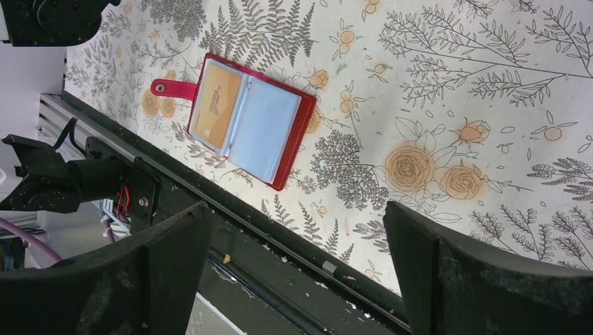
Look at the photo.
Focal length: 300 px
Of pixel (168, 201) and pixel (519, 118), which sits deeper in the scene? pixel (168, 201)
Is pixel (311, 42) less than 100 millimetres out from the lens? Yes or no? no
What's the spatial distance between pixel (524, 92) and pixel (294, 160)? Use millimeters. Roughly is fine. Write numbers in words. one hundred ninety-five millimetres
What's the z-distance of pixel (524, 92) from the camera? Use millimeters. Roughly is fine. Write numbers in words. two hundred seven millimetres
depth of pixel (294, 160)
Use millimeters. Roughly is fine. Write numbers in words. three hundred nine millimetres
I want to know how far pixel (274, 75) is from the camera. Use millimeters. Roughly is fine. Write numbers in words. three hundred twelve millimetres
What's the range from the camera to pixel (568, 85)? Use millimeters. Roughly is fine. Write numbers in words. one hundred ninety-five millimetres
